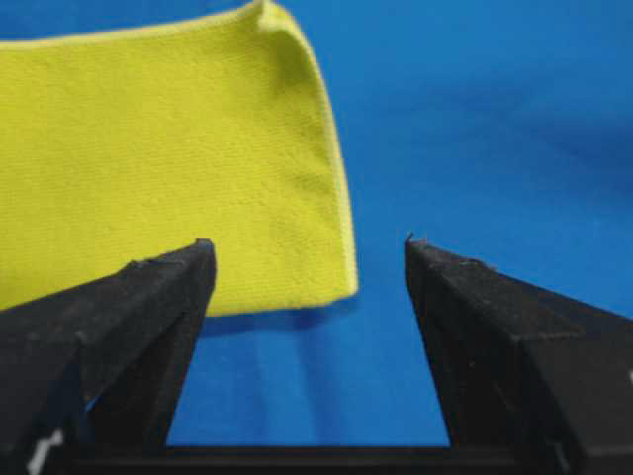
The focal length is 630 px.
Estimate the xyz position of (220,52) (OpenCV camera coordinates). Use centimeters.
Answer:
(-3.8, -8.0, 27.8)

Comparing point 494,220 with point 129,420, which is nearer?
point 129,420

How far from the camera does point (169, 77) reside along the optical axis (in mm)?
275

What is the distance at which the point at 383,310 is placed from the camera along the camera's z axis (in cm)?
26.9

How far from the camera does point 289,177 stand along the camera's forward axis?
0.873 feet

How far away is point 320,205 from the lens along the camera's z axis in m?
0.265

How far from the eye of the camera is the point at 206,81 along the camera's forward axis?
10.82 inches

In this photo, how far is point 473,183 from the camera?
28.3cm

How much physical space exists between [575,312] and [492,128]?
0.207m

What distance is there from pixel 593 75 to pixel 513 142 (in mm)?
52

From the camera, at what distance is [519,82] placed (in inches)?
11.49

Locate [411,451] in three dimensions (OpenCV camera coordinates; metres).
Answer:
(0.012, 0.025, 0.073)

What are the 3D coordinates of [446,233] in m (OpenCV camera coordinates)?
(0.063, 0.000, 0.278)

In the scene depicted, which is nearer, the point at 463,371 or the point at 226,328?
the point at 463,371

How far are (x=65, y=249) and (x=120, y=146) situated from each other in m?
0.049

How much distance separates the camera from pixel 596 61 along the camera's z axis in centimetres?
29.5

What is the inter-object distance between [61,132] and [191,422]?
13.5 centimetres

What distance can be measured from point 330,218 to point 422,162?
54mm

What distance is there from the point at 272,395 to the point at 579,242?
0.150m

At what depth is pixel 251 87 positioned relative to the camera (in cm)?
27.7
